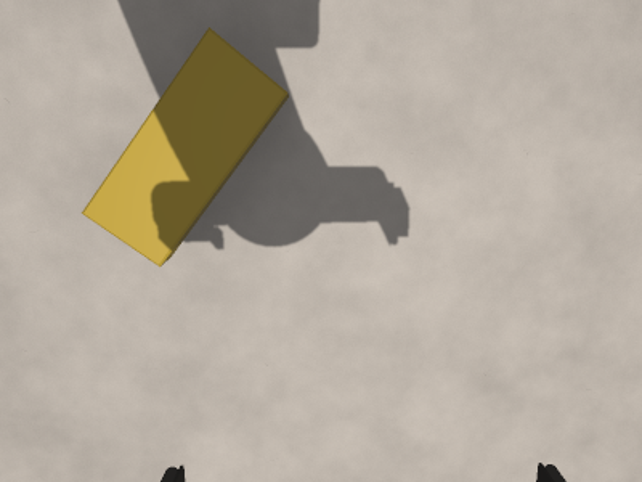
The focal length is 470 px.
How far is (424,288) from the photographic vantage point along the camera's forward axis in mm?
330

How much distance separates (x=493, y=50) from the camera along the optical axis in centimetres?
30.0

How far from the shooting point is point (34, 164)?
302 millimetres

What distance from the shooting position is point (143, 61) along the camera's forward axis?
29.3cm

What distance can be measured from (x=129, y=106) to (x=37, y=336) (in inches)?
6.61

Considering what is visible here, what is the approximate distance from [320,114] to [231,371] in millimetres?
188

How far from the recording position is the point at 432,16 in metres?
0.29

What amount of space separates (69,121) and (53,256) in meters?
0.09

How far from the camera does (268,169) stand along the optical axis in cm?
30.9

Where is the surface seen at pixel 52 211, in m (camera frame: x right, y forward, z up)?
(-0.172, 0.308, 0.019)

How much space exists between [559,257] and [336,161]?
6.82 inches

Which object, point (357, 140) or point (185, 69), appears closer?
point (185, 69)

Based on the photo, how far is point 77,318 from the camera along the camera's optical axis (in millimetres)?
323

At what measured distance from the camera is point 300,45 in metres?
0.29

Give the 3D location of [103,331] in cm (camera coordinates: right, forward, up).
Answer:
(-14.9, 32.6, -6.3)

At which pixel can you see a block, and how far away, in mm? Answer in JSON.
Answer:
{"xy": [186, 150], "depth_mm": 276}
